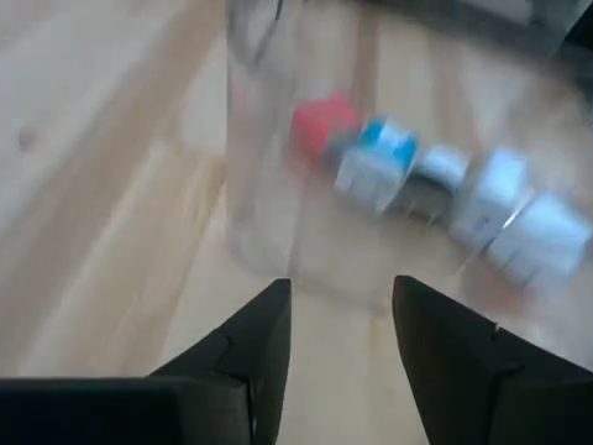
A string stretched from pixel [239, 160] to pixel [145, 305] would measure 107 millimeters.
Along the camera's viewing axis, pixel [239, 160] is 246 millimeters out.
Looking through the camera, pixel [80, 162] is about 216 millimeters away.
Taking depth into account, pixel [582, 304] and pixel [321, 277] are 166 millimeters apart.
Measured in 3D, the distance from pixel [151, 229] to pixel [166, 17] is 220 millimeters.
